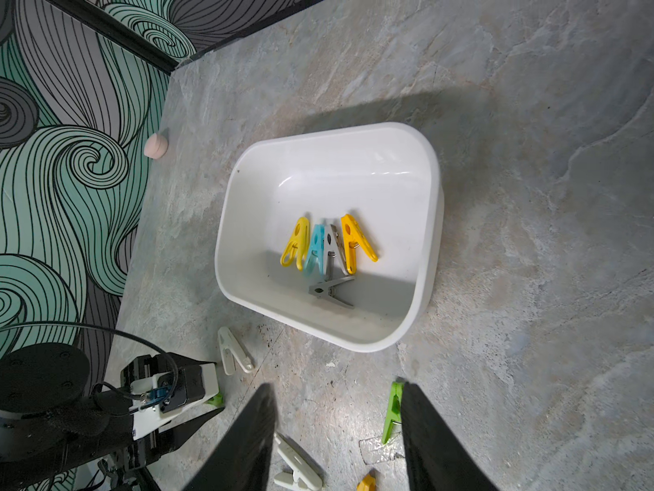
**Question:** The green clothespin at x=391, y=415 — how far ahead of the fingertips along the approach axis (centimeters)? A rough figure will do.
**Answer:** About 9 cm

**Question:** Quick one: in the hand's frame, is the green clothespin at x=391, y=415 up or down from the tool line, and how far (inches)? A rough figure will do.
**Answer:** 5 in down

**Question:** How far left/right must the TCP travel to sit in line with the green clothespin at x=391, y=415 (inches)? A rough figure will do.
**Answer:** 2 in to the right

